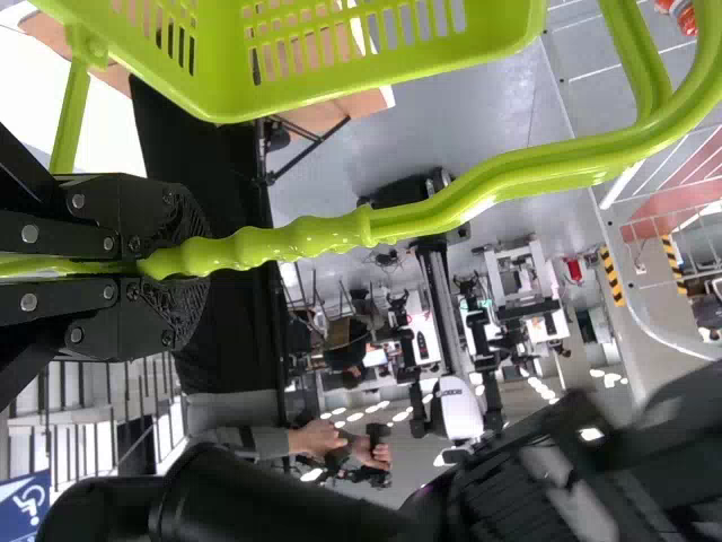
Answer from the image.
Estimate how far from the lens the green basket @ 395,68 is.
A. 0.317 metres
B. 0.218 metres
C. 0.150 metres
A
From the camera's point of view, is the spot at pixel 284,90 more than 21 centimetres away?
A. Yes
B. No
A
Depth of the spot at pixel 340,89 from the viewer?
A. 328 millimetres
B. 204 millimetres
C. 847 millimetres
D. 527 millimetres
A
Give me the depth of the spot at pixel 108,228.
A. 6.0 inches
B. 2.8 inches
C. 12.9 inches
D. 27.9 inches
A
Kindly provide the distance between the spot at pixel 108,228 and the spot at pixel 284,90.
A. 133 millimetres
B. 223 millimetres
B
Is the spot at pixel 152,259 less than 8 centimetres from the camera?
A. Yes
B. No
B
